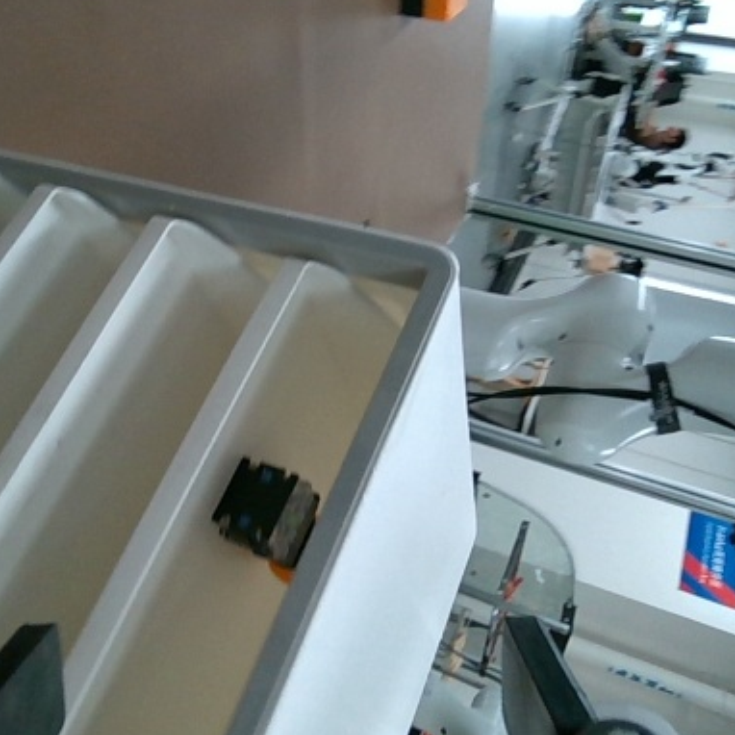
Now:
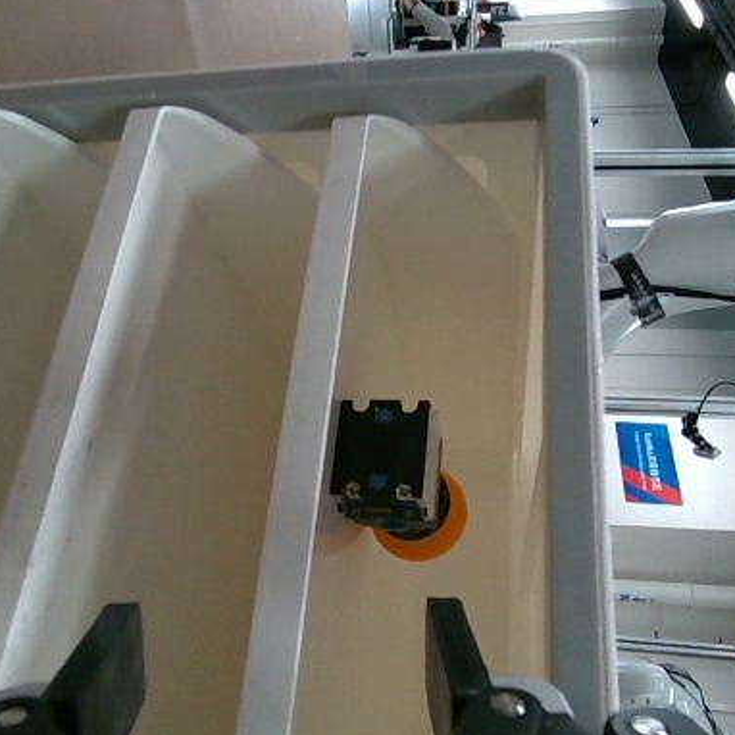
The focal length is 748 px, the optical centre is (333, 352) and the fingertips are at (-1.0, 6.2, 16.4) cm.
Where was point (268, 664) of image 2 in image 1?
[107, 609]
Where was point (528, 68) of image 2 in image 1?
[420, 259]
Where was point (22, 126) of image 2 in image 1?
[85, 204]
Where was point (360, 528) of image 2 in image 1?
[240, 548]
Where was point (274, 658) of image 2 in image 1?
[113, 605]
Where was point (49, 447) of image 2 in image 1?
[23, 443]
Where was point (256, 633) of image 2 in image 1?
[109, 587]
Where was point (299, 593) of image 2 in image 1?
[140, 571]
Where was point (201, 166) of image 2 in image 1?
[200, 258]
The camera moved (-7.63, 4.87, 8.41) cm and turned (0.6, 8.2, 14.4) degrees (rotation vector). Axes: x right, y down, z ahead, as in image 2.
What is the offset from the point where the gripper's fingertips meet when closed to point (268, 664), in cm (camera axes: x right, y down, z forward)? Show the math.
Same point in image 1: (107, 609)
Lens distortion: small
Without the rotation = (107, 609) rotated by (-0.6, -8.2, -14.4) degrees = (62, 695)
Parallax in x = 62 − 268 = -206 px
Pixels from centre = 62 − 333 = -271 px
Depth = (focal length × move right − pixels from centre × move ahead) ÷ parallax = (748 × (-7.63) − (-271) × 8.41) ÷ (-206) = (-5707.24 − (-2279.11)) ÷ (-206) = -3428.13 ÷ (-206) = 16.6 cm
Right of the camera = (x − centre x) × depth ÷ focal length = (268 − 333) × 16.6 ÷ 748 = -1.4 cm
Down from the camera = (y − centre y) × depth ÷ focal length = (664 − 352) × 16.6 ÷ 748 = 6.9 cm
Offset = (right, down, depth) − fingertips = (-1.4, 6.9, 16.6) − (-1.0, 6.2, 16.4) = (-0.4, 0.7, 0.2) cm
Would the fingertips close on that exact spot? yes
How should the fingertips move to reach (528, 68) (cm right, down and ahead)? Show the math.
Same point in image 1: (420, 259)
Lens distortion: small
Without the rotation = (420, 259) rotated by (-0.6, -8.2, -14.4) degrees = (289, 262)
Parallax in x = 289 − 528 = -239 px
Pixels from centre = 289 − 333 = -44 px
Depth = (focal length × move right − pixels from centre × move ahead) ÷ parallax = (748 × (-7.63) − (-44) × 8.41) ÷ (-239) = (-5707.24 − (-370.04)) ÷ (-239) = -5337.2 ÷ (-239) = 22.3 cm
Right of the camera = (x − centre x) × depth ÷ focal length = (528 − 333) × 22.3 ÷ 748 = 5.8 cm
Down from the camera = (y − centre y) × depth ÷ focal length = (68 − 352) × 22.3 ÷ 748 = -8.5 cm
Offset = (right, down, depth) − fingertips = (5.8, -8.5, 22.3) − (-1.0, 6.2, 16.4) = (6.8, -14.7, 5.9) cm
Would the fingertips close on that exact spot? no
